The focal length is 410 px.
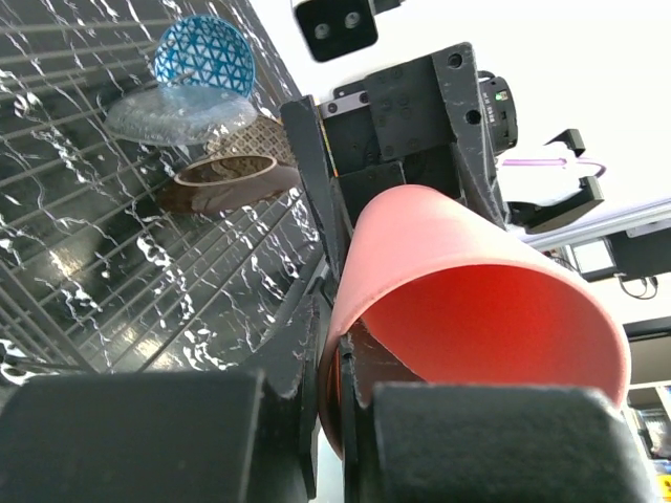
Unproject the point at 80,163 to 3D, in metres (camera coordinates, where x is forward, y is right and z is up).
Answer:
(0.399, -0.253, 0.090)

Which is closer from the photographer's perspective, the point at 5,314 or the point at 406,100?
the point at 406,100

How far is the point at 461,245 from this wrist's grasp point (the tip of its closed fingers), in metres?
0.059

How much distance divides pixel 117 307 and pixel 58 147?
0.163 m

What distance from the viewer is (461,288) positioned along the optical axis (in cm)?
18.1

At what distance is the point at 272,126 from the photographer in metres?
0.494

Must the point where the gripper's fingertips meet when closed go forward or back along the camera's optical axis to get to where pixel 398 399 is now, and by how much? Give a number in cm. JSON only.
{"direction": "back", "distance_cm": 10.8}

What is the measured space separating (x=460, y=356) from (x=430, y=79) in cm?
15.0

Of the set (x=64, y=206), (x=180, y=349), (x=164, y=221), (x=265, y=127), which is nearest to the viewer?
(x=64, y=206)

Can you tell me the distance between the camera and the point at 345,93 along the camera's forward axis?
0.805 feet

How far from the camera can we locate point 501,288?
6.47 inches

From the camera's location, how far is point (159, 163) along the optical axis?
485 millimetres

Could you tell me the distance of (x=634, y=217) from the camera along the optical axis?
0.891 metres

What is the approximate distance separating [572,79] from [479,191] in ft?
2.515

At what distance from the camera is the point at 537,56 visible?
0.771 metres

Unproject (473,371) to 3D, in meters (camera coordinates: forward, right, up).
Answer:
(0.160, 0.053, -0.046)

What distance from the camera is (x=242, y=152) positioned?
53.7 cm

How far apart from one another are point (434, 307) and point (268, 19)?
84.7 cm

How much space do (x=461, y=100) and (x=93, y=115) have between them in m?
0.394

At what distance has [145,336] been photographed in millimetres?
405

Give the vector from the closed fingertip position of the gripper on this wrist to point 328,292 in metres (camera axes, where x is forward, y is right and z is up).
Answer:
(0.563, -0.012, -0.046)

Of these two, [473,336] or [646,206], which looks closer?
[473,336]

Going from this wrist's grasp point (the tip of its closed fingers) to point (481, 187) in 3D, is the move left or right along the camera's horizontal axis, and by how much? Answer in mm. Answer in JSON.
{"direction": "right", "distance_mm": 71}

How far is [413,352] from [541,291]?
0.059 metres

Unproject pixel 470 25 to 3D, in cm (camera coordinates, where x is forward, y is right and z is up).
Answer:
(76.9, 25.3, 43.7)

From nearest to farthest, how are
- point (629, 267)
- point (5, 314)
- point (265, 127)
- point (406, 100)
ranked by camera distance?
point (406, 100) < point (5, 314) < point (265, 127) < point (629, 267)

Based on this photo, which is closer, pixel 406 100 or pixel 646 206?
pixel 406 100
